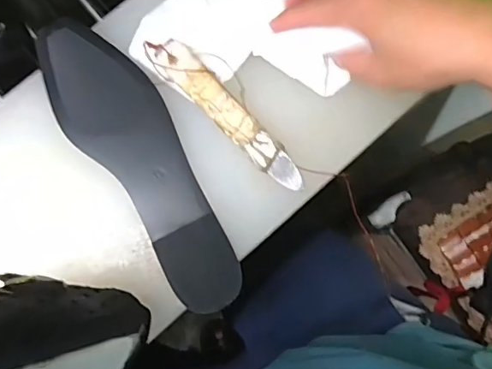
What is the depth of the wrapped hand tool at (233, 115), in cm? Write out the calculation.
Edges: (155, 43), (301, 189)
Physical size parallel to the image plane ≈ 17.2 cm
Size in the image = √((301 − 155)² + (189 − 43)²) = 206 px
Focal length ≈ 480 px
Depth = focal length × physical size ÷ size in the image = 480 × 17.2 ÷ 206 = 40.1 cm
